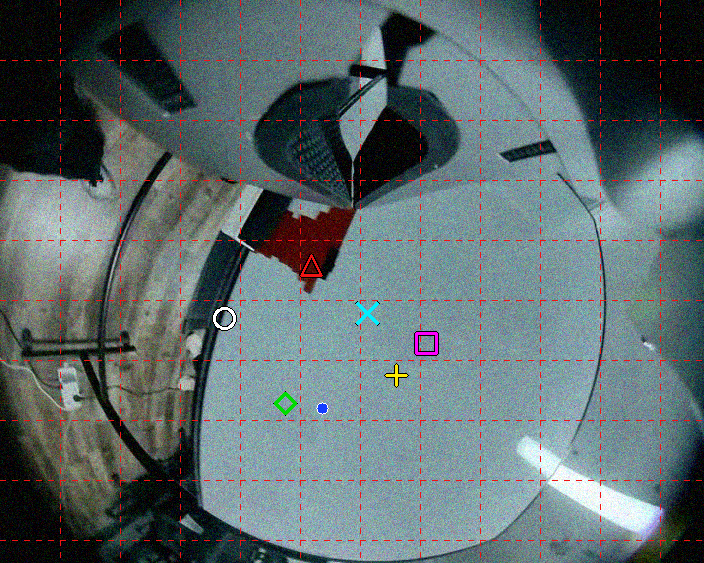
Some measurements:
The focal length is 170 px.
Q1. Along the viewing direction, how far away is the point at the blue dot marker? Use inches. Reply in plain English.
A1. It's roughly 5.7 inches from the lens.

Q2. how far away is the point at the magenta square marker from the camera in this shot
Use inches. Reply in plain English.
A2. About 6.0 inches.

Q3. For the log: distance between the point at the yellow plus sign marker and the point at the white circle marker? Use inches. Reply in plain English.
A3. They're about 7.6 inches apart.

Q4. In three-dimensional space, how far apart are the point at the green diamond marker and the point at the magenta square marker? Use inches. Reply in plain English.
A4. Best guess: 6.2 inches.

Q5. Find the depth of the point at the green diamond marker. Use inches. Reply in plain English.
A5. It's 5.7 inches away.

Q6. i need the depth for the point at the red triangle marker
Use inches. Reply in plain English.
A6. It's about 6.6 inches away.

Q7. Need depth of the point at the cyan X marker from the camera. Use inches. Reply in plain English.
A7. About 6.2 inches from the camera.

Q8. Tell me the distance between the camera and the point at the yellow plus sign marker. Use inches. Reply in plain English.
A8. 5.9 inches, roughly.

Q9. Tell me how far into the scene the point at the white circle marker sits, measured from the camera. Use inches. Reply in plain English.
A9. I'd say 6.3 inches.

